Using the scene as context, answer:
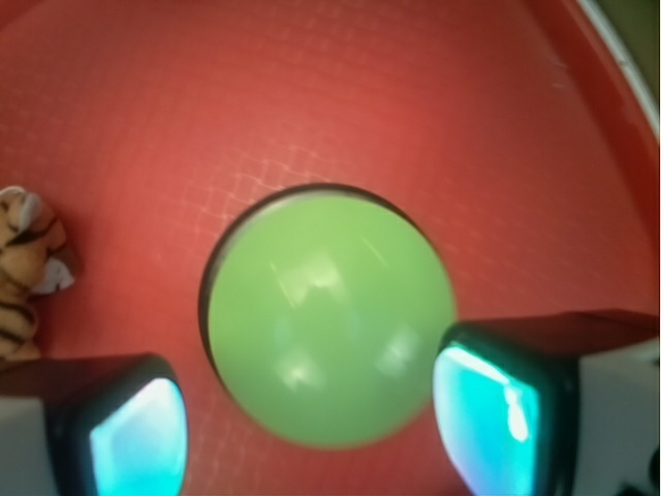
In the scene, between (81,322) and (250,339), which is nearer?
(250,339)

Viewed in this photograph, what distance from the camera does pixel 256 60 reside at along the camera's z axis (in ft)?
0.424

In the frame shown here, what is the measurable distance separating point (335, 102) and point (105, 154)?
0.089m

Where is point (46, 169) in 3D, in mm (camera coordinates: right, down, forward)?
(-101, -31, 121)

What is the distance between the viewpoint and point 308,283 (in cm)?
9.4

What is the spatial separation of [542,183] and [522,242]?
0.089 feet

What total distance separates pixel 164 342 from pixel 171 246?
3.5 centimetres

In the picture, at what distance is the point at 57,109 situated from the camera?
12.2cm

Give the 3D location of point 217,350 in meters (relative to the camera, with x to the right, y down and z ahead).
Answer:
(-0.027, 0.027, 0.094)

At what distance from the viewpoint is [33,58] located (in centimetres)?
12.2

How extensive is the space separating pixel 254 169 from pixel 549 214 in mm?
122

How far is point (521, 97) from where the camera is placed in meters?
0.138

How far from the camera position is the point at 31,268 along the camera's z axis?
0.307 ft

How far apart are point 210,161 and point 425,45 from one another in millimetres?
99

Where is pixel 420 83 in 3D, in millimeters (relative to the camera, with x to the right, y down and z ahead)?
(43, -68, 134)

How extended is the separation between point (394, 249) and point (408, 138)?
0.059 m

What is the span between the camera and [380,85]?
13.3cm

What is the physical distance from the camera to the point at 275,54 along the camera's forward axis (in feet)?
0.426

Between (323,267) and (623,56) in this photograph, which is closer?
(323,267)

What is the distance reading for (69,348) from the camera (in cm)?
12.0

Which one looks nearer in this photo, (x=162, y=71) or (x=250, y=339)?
(x=250, y=339)
